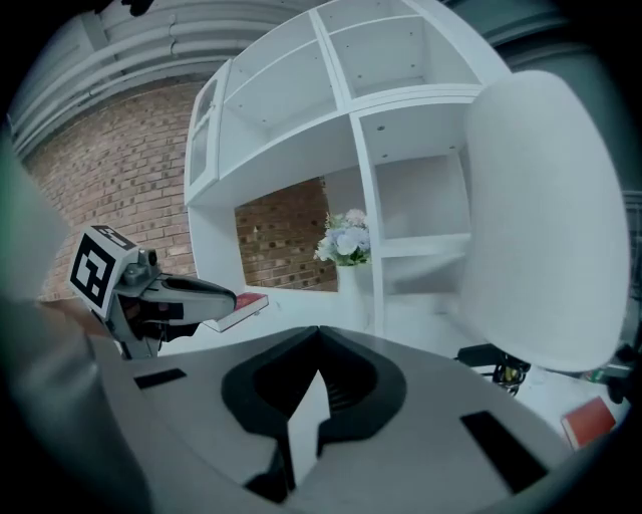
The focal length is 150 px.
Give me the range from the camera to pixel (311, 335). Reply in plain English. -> As far as I can tell, pixel (311, 335) is 3.7 in from the camera.
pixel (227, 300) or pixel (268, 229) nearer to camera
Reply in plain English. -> Comparing pixel (227, 300) and pixel (268, 229), the smaller distance from the camera belongs to pixel (227, 300).
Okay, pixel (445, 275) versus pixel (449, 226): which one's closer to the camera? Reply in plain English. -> Of the two, pixel (445, 275) and pixel (449, 226), the one nearest the camera is pixel (449, 226).
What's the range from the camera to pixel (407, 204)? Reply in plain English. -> From the viewpoint of this photo, pixel (407, 204) is 18.7 in away.
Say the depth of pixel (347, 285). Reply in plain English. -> The camera is separated from pixel (347, 285) by 15.7 in.
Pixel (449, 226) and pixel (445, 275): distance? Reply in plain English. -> Pixel (445, 275) lies at a distance from pixel (449, 226) of about 7.3 in.
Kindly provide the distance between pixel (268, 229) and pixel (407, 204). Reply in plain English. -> The actual distance between pixel (268, 229) and pixel (407, 204) is close to 30.2 in.
